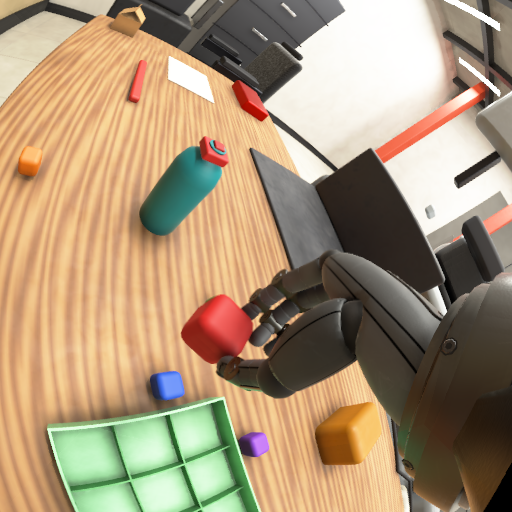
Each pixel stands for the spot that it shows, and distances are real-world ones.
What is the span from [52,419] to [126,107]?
593 mm

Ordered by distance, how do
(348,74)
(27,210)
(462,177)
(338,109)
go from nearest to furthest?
(27,210) < (462,177) < (348,74) < (338,109)

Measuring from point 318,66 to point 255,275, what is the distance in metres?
4.24

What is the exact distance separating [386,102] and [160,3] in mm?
4821

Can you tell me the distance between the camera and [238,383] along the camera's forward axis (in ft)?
0.36

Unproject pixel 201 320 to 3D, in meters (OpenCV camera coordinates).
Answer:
(-0.030, 0.036, 0.133)

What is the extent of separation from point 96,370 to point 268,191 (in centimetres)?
61.3

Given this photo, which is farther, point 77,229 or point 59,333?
point 77,229

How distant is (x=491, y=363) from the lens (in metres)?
0.03

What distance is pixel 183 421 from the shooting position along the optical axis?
0.26 meters

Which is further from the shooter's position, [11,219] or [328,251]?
[11,219]

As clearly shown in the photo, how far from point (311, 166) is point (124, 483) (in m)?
4.83

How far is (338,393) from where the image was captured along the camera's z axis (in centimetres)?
52.1

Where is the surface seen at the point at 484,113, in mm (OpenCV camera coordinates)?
(978, -610, 614)

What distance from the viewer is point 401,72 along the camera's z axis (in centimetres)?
330.8

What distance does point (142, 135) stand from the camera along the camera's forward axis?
17.65 inches

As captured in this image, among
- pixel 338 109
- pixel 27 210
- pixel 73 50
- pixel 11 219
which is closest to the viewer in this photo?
pixel 11 219

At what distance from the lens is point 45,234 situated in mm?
238

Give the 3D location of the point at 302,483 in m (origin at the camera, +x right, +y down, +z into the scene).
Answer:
(0.086, 0.419, 0.318)

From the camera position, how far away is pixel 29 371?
6.41 inches

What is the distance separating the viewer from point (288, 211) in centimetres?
73.2

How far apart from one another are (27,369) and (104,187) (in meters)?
0.29

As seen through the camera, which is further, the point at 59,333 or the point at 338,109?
the point at 338,109
